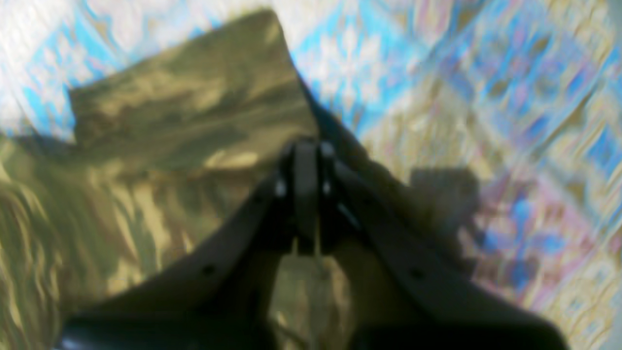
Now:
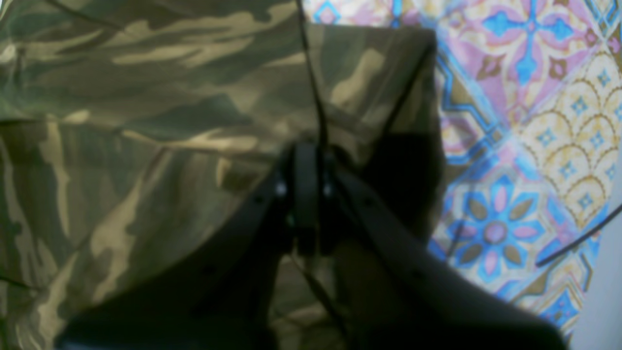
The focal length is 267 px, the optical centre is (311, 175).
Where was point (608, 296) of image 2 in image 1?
out of view
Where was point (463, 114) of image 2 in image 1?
hidden
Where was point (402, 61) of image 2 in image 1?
hidden
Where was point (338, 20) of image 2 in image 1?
hidden
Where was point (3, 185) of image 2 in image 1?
out of view
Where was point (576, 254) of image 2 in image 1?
out of view
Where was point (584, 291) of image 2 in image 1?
out of view
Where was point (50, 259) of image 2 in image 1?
out of view
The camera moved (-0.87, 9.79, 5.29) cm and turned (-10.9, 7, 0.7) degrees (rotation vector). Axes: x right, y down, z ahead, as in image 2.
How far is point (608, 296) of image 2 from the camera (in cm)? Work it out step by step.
Same point in image 1: out of view, so can't triangulate
Depth by eye ≈ 20.3 cm
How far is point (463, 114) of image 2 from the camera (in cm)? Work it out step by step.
Same point in image 1: hidden, so can't triangulate
Depth by eye ≈ 17.1 cm
